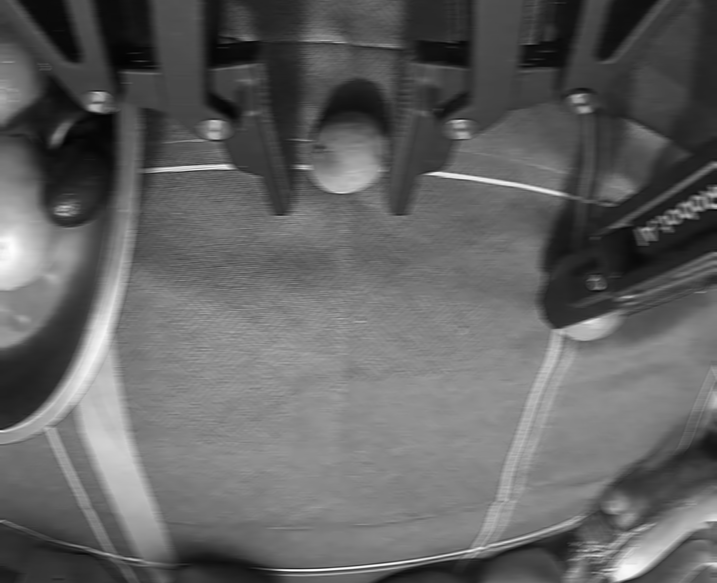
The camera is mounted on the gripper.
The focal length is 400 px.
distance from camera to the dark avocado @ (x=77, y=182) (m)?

0.087 m

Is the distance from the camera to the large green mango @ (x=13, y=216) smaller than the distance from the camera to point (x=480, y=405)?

Yep

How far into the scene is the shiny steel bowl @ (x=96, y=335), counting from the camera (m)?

0.102 m

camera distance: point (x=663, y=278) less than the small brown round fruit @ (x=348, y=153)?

Yep

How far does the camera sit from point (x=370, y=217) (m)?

0.138 m

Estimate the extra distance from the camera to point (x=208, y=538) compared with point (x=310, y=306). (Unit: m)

0.034 m

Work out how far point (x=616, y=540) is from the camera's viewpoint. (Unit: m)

0.186 m

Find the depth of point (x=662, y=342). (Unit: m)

0.186 m

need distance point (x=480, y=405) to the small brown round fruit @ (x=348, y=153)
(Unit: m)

0.127 m

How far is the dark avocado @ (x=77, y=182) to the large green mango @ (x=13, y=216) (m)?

0.028 m

